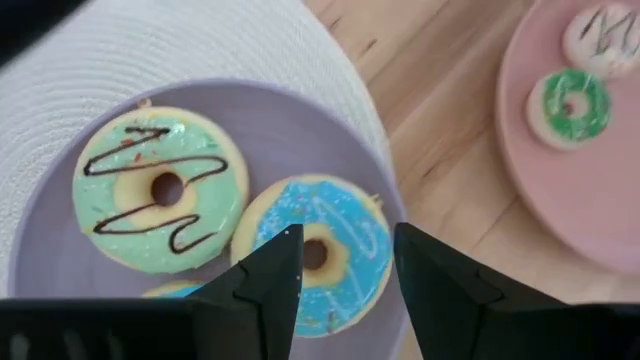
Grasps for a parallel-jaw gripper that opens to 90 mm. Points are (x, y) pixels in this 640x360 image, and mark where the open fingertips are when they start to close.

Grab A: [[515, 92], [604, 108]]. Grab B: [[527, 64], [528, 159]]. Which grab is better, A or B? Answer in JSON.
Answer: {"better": "A", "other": "slips"}

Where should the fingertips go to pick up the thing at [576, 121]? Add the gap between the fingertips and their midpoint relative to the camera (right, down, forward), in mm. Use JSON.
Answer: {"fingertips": [[542, 60], [578, 164]], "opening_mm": 71, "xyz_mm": [153, -46, 206]}

